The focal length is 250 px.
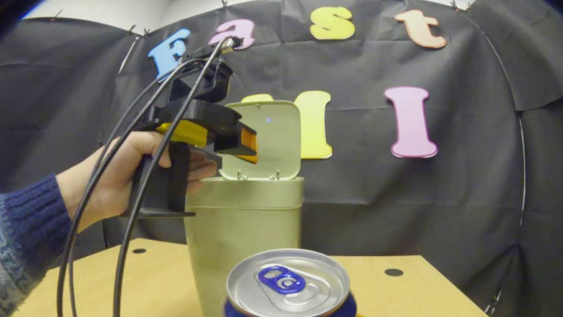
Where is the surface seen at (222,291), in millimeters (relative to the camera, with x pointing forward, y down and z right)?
(345, 256, -108)

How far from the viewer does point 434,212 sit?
0.681 meters

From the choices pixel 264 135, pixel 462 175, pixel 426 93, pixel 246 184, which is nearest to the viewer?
pixel 246 184

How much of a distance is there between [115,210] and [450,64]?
3.650 ft

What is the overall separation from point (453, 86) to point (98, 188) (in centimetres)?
104.4

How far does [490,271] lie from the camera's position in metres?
0.551

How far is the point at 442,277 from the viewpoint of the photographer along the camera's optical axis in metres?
0.459

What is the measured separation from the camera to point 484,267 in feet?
1.856

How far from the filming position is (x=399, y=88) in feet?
2.546

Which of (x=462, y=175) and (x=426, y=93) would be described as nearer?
(x=462, y=175)

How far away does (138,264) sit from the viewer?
1.926ft

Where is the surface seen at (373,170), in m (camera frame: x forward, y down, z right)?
(0.767, 0.038, 0.310)

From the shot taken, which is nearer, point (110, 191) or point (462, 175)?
point (110, 191)

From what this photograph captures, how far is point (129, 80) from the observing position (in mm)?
1034

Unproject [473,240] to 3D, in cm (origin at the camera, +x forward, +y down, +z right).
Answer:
(60.8, 28.5, 70.0)

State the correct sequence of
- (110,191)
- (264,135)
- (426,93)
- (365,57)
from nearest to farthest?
1. (110,191)
2. (264,135)
3. (426,93)
4. (365,57)

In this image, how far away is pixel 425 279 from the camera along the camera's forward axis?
46.3 cm

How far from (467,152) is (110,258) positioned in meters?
1.331

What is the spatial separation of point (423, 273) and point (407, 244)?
0.651 feet

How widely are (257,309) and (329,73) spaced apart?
95.3cm

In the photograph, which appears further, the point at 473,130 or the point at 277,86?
the point at 277,86

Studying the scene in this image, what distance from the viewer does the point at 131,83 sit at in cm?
103.1

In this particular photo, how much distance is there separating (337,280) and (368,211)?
2.364 ft
